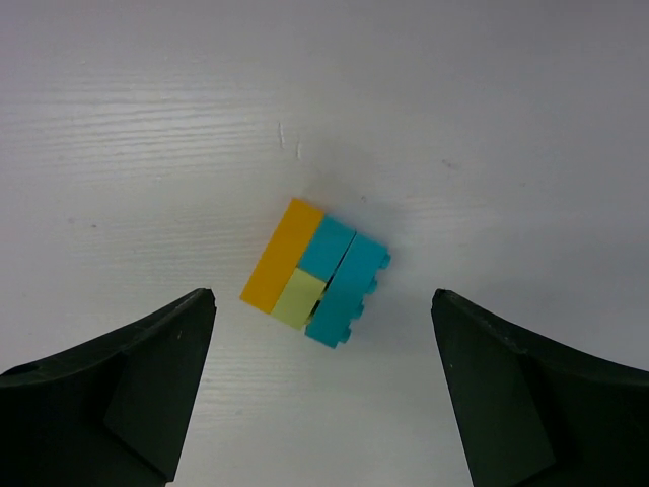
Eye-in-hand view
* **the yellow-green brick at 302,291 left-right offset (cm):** left: 1
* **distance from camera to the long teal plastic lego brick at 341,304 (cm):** 21
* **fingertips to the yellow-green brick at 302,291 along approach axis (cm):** 4
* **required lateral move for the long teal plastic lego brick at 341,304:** right
